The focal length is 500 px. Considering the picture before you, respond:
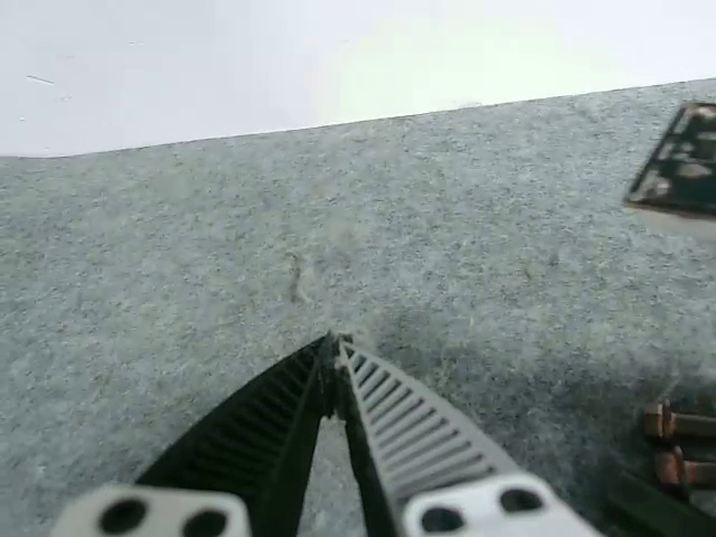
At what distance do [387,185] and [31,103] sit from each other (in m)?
0.357

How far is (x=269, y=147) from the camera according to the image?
447mm

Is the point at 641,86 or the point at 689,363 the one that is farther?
the point at 641,86

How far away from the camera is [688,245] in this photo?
27.5 centimetres

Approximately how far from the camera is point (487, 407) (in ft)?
0.729

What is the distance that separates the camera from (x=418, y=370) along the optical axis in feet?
0.797

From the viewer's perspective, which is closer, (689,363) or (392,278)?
(689,363)

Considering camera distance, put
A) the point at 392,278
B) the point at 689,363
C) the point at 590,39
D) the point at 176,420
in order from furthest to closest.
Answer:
1. the point at 590,39
2. the point at 392,278
3. the point at 176,420
4. the point at 689,363

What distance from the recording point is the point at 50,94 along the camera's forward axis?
467mm

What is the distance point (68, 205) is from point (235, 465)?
42.1 centimetres

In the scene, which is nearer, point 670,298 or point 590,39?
point 670,298

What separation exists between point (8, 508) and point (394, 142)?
1.119 feet

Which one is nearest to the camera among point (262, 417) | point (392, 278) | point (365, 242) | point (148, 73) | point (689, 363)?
point (262, 417)

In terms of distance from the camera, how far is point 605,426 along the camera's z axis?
0.679 feet

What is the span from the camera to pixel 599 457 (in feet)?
0.651

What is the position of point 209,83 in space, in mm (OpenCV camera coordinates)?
(-131, -164, 447)

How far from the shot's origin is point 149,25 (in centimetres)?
41.8

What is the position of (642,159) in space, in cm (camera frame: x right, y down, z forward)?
(19.2, -7.4, 34.2)

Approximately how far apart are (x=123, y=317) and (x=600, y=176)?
12.57 inches

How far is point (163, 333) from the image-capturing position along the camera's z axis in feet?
0.964

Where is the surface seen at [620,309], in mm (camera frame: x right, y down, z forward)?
(130, 20, 250)

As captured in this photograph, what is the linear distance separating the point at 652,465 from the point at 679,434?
16mm

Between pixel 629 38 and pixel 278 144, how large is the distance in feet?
0.971
